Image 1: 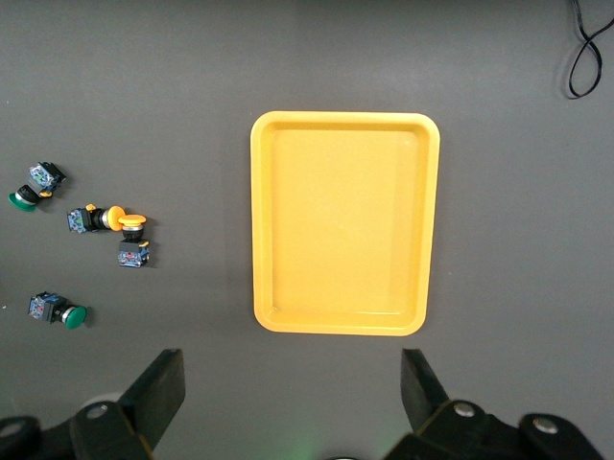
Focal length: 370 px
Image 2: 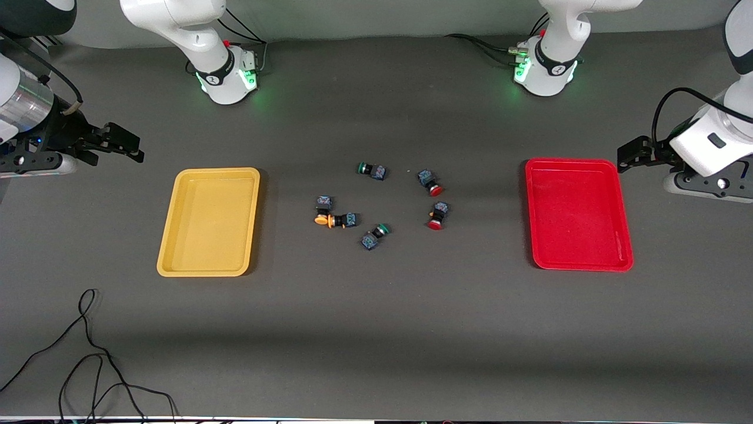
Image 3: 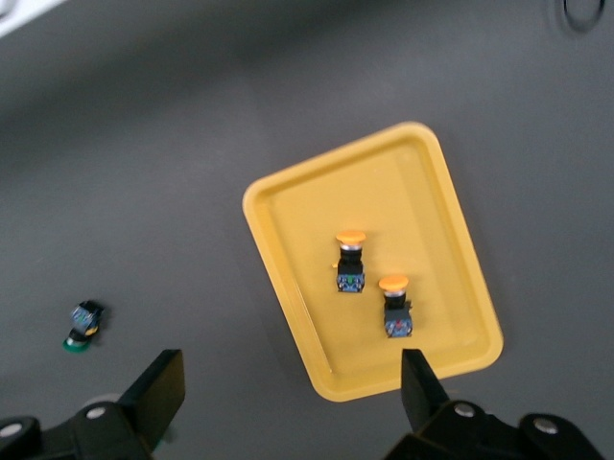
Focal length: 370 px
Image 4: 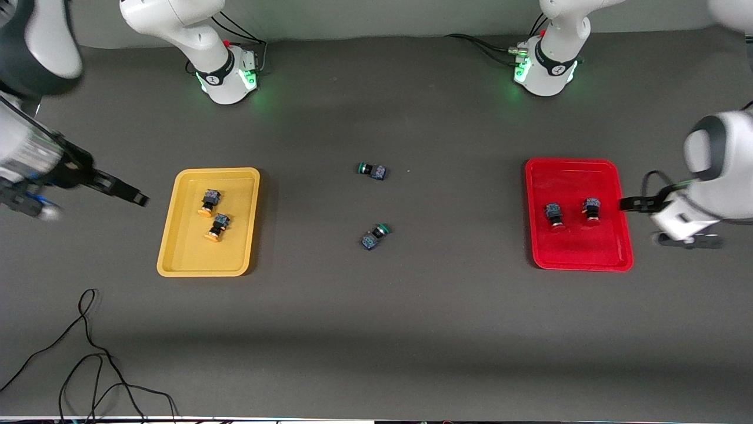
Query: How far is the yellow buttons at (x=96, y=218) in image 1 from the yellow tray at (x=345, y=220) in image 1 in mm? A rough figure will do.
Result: 385
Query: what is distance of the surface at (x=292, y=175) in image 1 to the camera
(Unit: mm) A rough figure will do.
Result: 561
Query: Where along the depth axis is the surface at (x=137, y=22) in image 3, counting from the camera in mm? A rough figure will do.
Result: 501
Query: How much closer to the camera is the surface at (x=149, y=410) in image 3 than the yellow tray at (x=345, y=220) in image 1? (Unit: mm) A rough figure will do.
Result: 451
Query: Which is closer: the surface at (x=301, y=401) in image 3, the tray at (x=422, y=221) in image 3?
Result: tray at (x=422, y=221) in image 3
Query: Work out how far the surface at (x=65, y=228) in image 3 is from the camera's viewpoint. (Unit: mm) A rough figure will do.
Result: 585
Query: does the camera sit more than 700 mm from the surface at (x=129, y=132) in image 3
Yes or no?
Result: no
